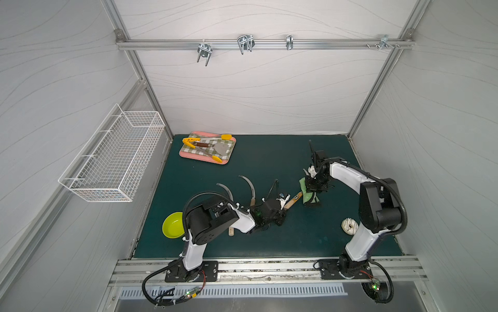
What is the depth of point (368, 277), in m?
0.735
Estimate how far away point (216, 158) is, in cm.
108.2
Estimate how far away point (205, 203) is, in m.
0.527
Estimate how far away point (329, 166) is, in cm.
69.2
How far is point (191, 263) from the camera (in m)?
0.609
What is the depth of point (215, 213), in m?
0.555
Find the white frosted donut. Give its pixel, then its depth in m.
(348, 225), 0.847 m
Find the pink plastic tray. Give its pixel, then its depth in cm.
(216, 148), 114.5 cm
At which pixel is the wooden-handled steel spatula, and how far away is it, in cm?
(222, 149), 115.2 cm
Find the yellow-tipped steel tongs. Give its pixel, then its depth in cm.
(227, 137), 121.1 cm
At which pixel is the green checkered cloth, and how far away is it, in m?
(203, 144), 1.165 m
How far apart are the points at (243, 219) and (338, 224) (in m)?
0.515
